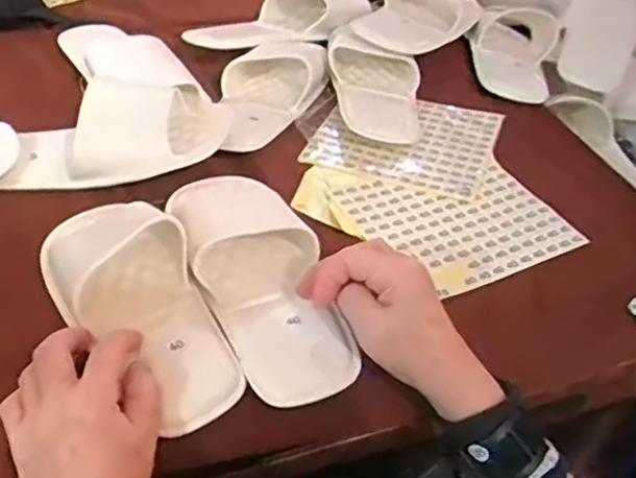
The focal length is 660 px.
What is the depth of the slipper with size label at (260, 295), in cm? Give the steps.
Edge pixels: (221, 177), (317, 402)
Actual size ≈ 18.6 cm
Size in pixels = sqrt((317 - 221)^2 + (402 - 177)^2) = 245 px
Distance = focal length * actual size / size in pixels = 660 * 18.6 / 245 = 50.1 cm
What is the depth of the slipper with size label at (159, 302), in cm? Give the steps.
Edge pixels: (94, 208), (188, 433)
Actual size ≈ 17.6 cm
Size in pixels = sqrt((188 - 94)^2 + (433 - 208)^2) = 244 px
Distance = focal length * actual size / size in pixels = 660 * 17.6 / 244 = 47.6 cm
